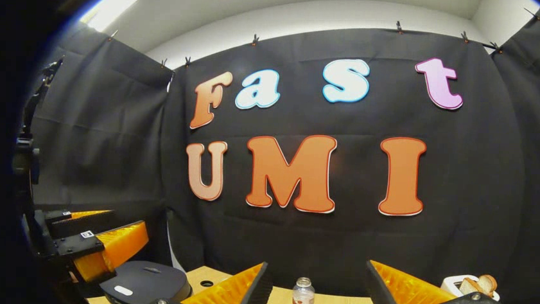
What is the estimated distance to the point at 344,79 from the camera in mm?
734

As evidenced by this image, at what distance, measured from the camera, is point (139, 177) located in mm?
940

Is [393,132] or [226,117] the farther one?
[226,117]

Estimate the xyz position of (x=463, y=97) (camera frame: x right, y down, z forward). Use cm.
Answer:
(71.9, -27.9, 50.6)

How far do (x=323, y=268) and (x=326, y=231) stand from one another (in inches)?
6.84

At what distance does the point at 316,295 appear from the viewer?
1.868ft

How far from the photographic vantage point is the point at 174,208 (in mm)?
1034

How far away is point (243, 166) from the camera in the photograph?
2.789 ft

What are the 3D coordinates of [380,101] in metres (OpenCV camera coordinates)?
(0.390, -0.220, 0.655)

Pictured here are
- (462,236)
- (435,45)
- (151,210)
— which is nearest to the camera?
(462,236)

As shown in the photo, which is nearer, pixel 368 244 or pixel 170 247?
pixel 368 244

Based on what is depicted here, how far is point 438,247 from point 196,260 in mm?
1155

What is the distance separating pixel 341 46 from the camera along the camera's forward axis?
771 mm

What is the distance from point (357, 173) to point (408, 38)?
2.455 ft

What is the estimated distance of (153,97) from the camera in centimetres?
106.6

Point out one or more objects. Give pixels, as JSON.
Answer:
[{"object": "cooker", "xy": [143, 284]}]

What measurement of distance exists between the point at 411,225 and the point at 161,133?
134.1 cm

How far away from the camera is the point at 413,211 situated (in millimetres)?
533
